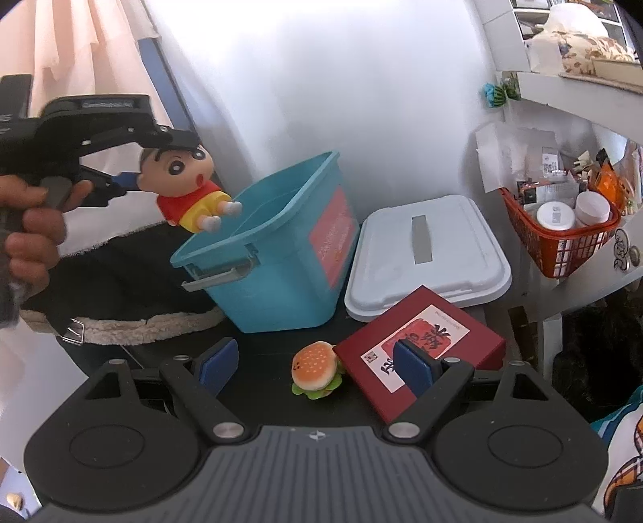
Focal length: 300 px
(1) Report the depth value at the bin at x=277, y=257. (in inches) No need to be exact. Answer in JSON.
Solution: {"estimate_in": 12}
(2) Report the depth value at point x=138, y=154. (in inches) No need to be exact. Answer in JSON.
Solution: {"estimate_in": 16}
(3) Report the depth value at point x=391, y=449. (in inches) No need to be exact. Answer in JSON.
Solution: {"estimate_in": 2}
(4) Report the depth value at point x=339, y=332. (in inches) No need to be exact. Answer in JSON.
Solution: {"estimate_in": 14}
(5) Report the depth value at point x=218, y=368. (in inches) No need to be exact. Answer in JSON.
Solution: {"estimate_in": 4}
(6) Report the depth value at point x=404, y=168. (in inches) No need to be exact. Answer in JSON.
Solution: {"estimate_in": 21}
